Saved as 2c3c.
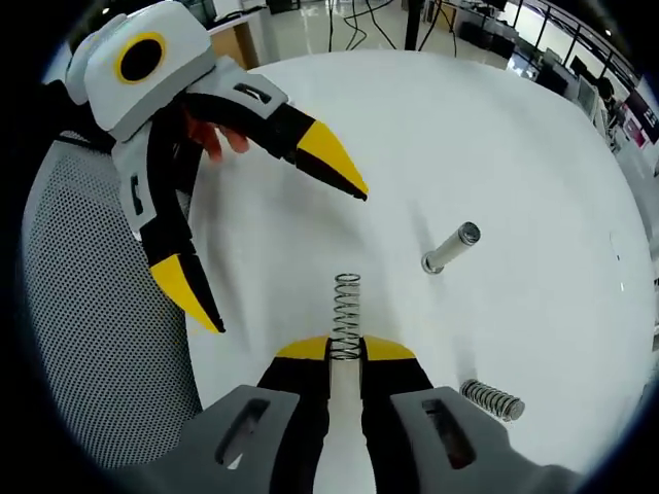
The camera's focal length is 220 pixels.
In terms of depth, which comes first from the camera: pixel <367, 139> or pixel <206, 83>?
pixel <206, 83>
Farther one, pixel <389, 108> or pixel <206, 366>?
pixel <389, 108>
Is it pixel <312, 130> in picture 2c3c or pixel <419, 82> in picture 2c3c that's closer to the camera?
pixel <312, 130> in picture 2c3c
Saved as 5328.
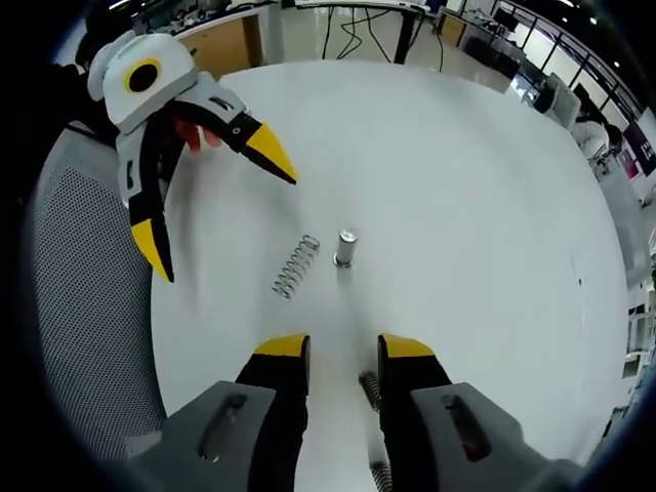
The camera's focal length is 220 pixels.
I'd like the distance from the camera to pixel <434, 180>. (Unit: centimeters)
around 21.5 cm
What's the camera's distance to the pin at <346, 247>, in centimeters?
around 13.2 cm
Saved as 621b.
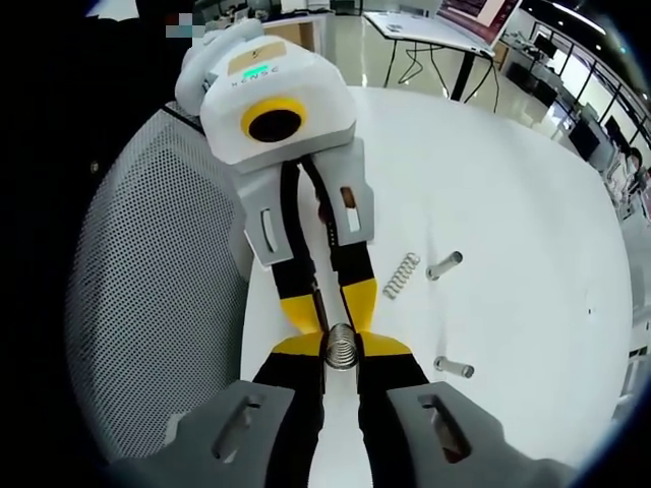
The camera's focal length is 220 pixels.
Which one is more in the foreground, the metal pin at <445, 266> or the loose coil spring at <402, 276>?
the metal pin
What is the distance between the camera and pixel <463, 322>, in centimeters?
around 19.3 cm
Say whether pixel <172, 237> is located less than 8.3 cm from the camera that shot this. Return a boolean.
false
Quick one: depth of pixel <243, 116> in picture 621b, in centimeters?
around 6.6 cm
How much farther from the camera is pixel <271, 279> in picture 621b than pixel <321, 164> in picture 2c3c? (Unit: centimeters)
11.5 cm
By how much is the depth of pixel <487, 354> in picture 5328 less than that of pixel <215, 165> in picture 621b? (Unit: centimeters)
6.0 cm
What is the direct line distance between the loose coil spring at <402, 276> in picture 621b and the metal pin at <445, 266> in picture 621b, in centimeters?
around 5.1 cm
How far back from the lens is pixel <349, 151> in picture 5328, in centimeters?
around 22.3 cm
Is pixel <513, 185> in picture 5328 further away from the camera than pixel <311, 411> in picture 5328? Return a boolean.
true
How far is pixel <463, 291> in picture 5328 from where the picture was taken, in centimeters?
around 17.2 cm
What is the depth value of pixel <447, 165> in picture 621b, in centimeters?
around 28.1 cm
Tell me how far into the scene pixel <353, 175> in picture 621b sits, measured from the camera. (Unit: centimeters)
around 12.1 cm
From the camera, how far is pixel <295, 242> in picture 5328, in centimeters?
around 18.4 cm
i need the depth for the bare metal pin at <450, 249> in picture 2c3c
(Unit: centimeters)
around 10.8 cm
